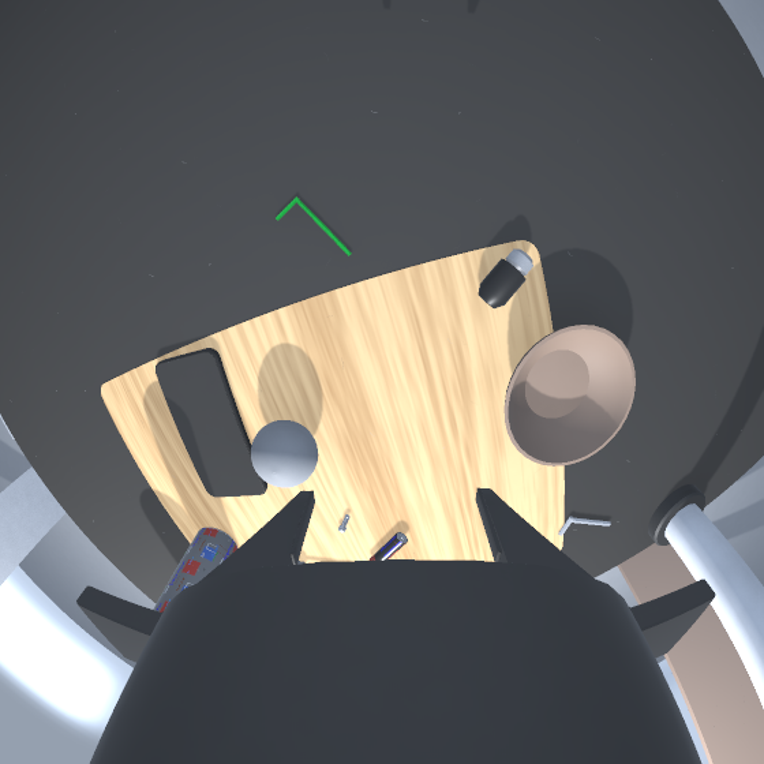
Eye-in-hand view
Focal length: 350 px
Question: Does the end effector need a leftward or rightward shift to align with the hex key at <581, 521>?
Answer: right

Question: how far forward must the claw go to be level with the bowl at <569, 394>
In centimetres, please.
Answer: around 16.6 centimetres

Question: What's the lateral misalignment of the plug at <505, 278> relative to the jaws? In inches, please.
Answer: right 2.9 inches

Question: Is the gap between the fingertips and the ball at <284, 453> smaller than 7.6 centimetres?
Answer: no

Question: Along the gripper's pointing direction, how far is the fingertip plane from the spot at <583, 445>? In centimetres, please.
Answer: around 14.4 centimetres

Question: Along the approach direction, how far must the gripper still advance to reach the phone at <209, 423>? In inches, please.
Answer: around 6.5 inches

